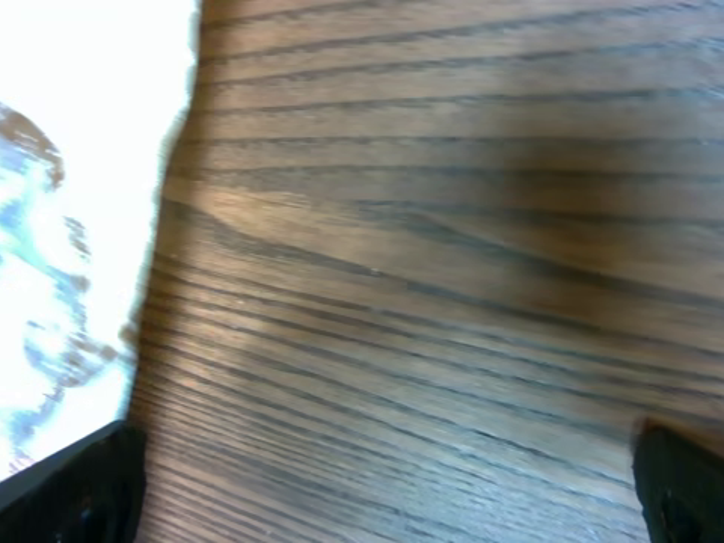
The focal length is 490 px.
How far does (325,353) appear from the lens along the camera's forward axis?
120 millimetres

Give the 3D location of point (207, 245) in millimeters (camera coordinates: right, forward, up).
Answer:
(-39, 128, 7)

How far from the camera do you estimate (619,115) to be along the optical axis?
0.279 ft

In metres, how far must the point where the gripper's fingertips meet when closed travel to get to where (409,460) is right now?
0.024

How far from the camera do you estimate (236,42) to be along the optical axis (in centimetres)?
11.5

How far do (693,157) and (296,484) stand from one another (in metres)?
0.118

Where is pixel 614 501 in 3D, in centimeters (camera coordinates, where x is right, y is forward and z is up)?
(5.3, 9.7, -4.8)

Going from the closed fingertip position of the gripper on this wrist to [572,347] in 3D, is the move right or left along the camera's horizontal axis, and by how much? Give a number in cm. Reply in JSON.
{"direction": "right", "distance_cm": 3.5}

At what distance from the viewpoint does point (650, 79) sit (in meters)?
0.082

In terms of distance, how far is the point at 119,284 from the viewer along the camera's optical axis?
141 mm

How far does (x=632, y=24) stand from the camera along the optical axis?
0.268 feet

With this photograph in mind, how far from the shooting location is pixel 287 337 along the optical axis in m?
0.123

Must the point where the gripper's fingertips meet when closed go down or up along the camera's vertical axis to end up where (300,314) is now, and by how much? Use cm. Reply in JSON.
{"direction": "up", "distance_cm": 2.4}

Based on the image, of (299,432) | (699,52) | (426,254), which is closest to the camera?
(699,52)

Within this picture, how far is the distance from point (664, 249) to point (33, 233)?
6.47 inches

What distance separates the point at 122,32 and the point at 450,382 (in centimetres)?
11.5

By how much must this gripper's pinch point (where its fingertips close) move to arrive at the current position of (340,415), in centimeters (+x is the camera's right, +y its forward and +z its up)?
(-1.3, 2.7, -0.1)

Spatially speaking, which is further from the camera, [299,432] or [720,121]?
[299,432]

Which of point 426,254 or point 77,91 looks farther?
point 77,91

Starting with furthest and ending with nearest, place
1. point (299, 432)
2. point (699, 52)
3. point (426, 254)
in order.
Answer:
point (299, 432) → point (426, 254) → point (699, 52)

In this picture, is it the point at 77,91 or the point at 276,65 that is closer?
the point at 276,65

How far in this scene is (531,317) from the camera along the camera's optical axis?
0.098m

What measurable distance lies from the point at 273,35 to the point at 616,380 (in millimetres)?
104

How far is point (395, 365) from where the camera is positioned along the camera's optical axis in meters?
0.112

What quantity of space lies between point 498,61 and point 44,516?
0.104 metres

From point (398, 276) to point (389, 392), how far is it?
28 millimetres

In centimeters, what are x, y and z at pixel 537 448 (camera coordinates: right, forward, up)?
(3.8, 10.2, -3.8)
